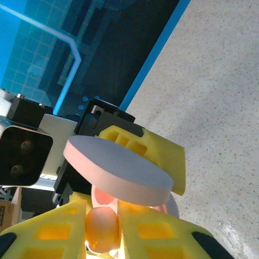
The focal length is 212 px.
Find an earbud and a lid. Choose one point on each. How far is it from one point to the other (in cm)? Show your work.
Earbud: pixel (101, 226), depth ~ 8.1 cm
Lid: pixel (115, 170), depth ~ 8.4 cm
Offset in the image plane ~ 2.2 cm
Depth offset = 8.4 - 8.1 = 0.3 cm
Distance = sqrt(offset in the image plane**2 + depth offset**2) = sqrt(2.2**2 + 0.3**2) = 2.2 cm
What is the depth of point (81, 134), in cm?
16.7
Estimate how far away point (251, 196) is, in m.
0.321
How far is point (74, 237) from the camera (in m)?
0.061
